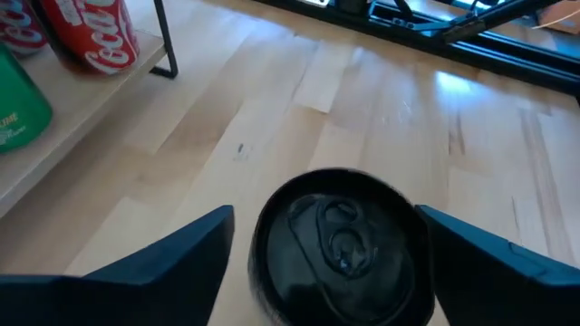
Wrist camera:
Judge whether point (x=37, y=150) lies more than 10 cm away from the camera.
Yes
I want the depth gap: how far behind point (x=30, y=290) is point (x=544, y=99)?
37.2 cm
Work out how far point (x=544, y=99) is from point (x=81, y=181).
56.9 cm
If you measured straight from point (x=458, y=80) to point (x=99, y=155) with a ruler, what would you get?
44.6 cm
